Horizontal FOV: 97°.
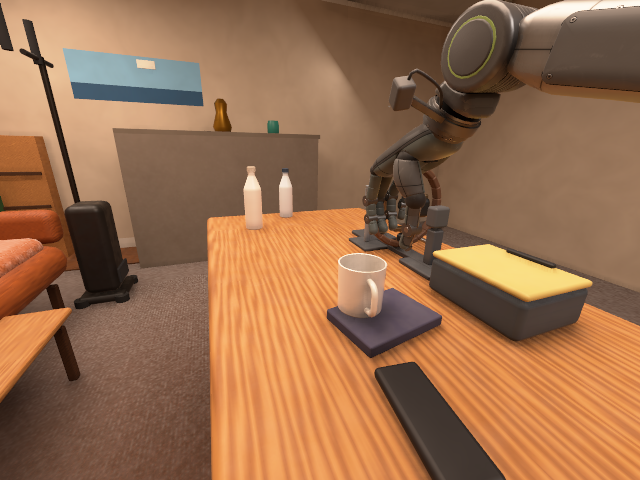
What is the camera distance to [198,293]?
7.253ft

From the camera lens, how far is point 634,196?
2330 millimetres

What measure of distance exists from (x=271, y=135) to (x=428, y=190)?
271.4 centimetres

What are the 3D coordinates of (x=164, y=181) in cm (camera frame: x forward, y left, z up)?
(247.5, 136.7, 51.4)

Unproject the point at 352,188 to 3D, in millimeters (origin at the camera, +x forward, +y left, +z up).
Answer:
(3859, -446, 706)

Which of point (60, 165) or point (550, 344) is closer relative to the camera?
point (550, 344)

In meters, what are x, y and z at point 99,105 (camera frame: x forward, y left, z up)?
(2.644, 2.071, 1.263)

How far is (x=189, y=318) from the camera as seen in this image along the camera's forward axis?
1895 mm

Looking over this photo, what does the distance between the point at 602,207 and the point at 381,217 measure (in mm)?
3188

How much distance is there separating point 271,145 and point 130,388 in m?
2.16

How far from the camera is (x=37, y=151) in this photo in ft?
8.12

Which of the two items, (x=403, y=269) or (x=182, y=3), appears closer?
(x=403, y=269)

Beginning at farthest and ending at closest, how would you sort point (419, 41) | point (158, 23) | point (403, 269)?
point (419, 41) → point (158, 23) → point (403, 269)

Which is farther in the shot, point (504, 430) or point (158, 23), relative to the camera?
point (158, 23)

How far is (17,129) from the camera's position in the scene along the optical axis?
249.4 cm

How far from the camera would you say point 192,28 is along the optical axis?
8.914 ft

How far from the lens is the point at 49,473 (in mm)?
999

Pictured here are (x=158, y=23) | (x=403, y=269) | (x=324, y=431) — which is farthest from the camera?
(x=158, y=23)

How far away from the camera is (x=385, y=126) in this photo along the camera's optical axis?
3.75m

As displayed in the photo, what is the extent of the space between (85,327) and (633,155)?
14.045ft

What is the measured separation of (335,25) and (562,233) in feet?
10.76

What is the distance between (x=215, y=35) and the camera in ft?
9.18

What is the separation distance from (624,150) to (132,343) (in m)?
3.96
